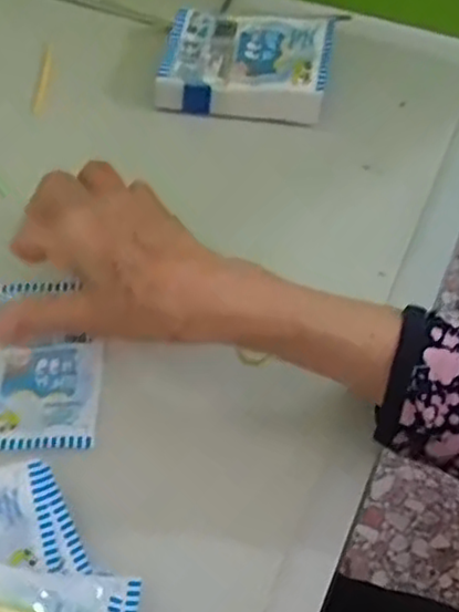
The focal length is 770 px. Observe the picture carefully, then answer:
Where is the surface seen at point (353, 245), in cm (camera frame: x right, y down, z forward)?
(7.8, -3.7, 48.1)

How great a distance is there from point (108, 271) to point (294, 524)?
0.152 m

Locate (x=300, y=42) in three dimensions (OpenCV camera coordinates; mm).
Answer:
(46, -166, 507)

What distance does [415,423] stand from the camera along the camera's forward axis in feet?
1.141

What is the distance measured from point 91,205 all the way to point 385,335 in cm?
15.0

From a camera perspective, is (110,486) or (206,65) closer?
(110,486)

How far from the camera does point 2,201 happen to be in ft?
1.599

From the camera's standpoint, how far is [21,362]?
0.433m

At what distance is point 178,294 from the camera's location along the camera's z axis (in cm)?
34.6

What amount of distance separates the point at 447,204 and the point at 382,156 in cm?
5.2

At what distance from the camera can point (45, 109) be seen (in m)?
0.526

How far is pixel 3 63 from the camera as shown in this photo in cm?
54.9

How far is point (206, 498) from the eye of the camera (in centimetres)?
38.7

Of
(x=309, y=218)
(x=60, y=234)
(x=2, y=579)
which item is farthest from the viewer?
(x=309, y=218)

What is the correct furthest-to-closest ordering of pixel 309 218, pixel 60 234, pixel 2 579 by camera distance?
1. pixel 309 218
2. pixel 60 234
3. pixel 2 579

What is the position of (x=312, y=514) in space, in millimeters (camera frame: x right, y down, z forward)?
(41, 104, 374)

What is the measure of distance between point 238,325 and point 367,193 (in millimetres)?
185

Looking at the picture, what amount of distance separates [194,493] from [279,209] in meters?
0.201

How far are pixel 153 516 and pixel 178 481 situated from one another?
2.1cm

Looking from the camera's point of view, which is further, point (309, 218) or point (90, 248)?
point (309, 218)

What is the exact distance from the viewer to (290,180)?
0.492 m

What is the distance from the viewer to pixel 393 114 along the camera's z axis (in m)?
0.509

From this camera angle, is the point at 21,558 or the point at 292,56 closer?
the point at 21,558
